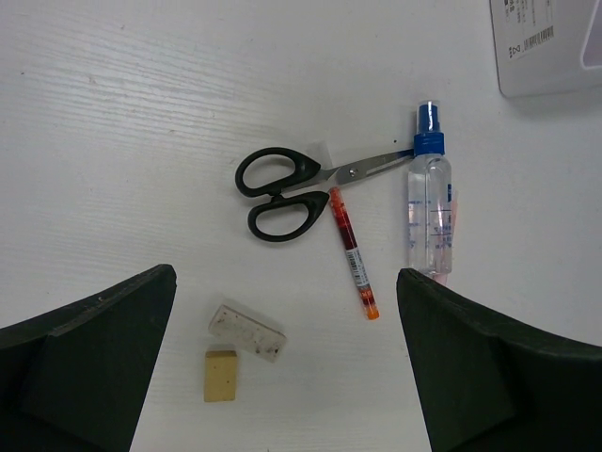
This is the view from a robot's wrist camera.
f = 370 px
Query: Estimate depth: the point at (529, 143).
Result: 0.319 m.
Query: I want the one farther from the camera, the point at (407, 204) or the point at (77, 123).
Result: The point at (407, 204).
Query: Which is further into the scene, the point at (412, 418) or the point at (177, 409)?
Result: The point at (412, 418).
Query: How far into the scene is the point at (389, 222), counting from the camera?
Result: 0.292 m.
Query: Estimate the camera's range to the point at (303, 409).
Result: 0.283 m.
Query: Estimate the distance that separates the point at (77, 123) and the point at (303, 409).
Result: 0.259 m.
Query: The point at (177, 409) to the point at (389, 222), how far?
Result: 0.210 m.
